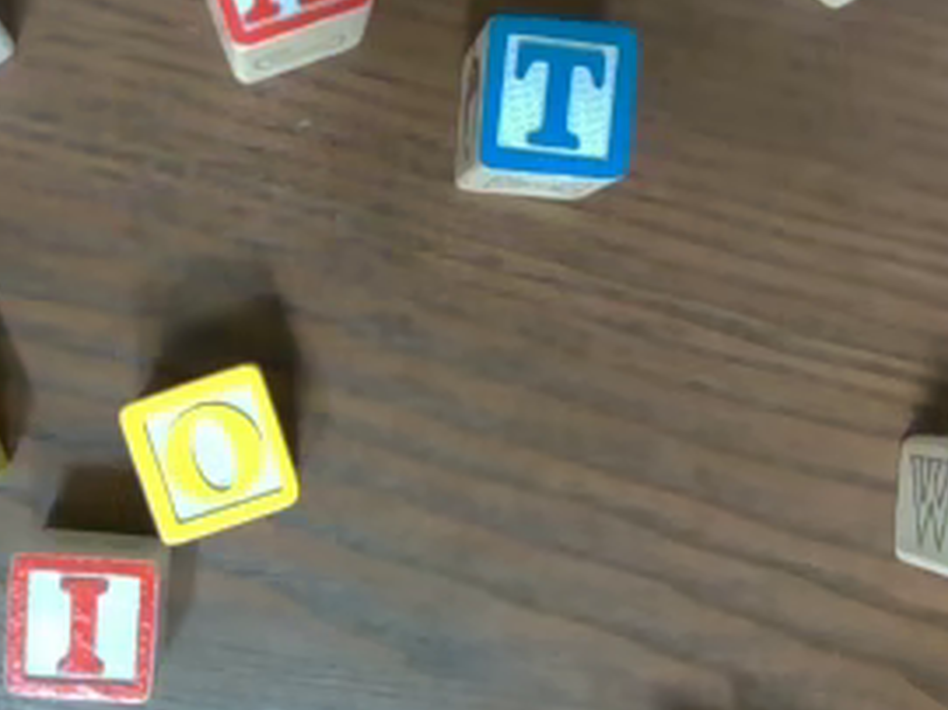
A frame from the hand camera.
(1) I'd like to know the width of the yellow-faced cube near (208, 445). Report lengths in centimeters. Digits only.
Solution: 2.9
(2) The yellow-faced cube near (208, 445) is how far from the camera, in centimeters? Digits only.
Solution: 22.8
